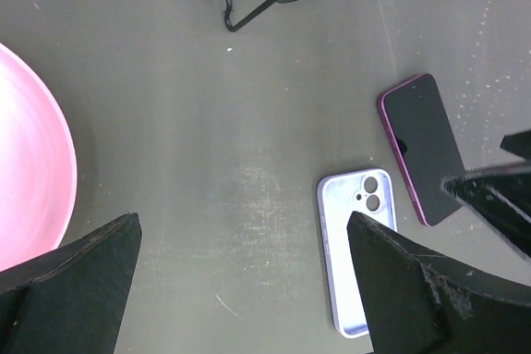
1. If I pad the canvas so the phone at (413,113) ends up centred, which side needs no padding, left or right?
Left
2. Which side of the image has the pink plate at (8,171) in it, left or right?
Left
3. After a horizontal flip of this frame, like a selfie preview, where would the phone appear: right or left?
Left
